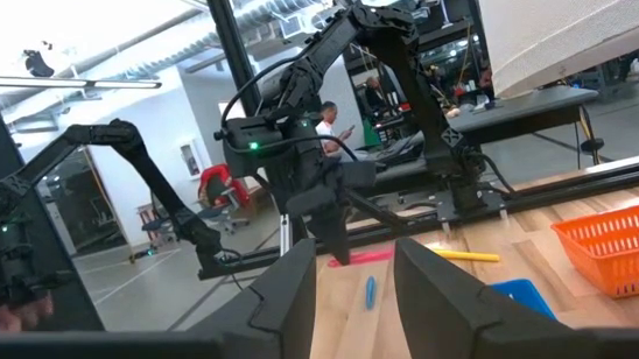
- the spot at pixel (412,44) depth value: 2.1 feet.
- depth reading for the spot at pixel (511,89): 0.8 feet.
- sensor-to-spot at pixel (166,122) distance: 16.5 feet.
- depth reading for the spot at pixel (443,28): 16.0 feet.
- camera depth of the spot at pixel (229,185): 17.3 feet.
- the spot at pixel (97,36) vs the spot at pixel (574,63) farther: The spot at pixel (97,36).
